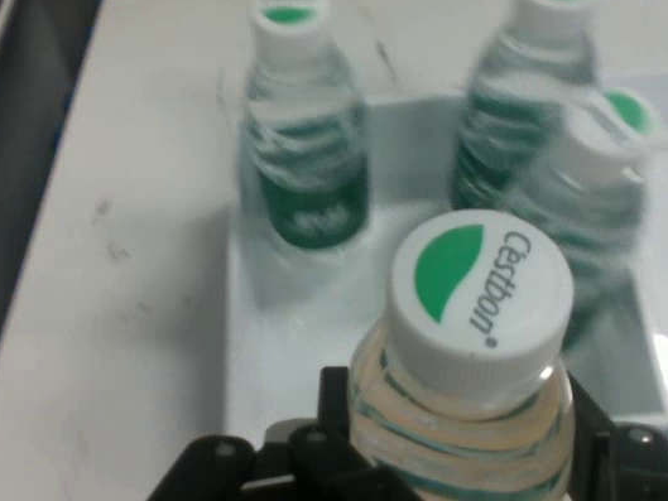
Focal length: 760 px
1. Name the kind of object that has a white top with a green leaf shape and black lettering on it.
a bottle
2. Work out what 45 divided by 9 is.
5
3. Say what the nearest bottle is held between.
the black gripper's jaws
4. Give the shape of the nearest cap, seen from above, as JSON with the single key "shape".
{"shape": "round"}
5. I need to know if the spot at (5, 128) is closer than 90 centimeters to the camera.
Yes
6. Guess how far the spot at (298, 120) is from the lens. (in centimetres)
34.5 centimeters
